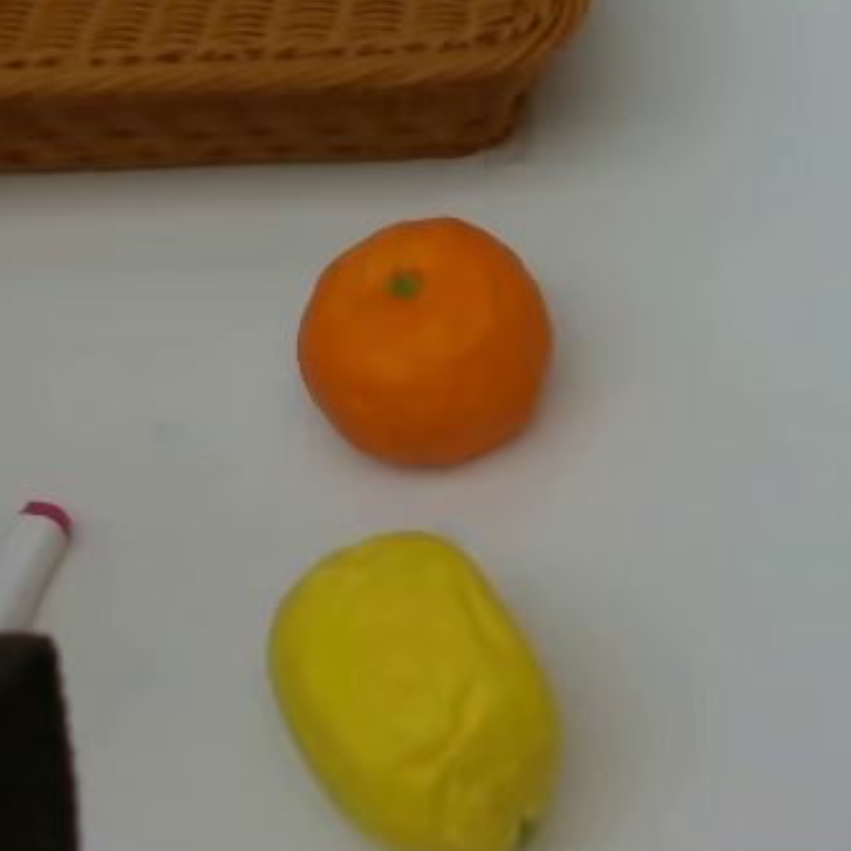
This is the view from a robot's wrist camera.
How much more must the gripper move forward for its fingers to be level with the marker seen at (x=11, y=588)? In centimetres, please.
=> Estimated 26.7 centimetres.
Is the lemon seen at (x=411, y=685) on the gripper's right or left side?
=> Left.
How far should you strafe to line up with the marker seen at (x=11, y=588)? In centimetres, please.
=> Should be 16.5 centimetres to the left.
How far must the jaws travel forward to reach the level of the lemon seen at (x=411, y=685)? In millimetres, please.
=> Something like 190 millimetres.
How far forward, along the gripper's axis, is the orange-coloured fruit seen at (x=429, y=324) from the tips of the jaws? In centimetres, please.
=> It's 28.6 centimetres.
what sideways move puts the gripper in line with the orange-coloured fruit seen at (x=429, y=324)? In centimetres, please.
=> Estimate: 5.0 centimetres to the left.
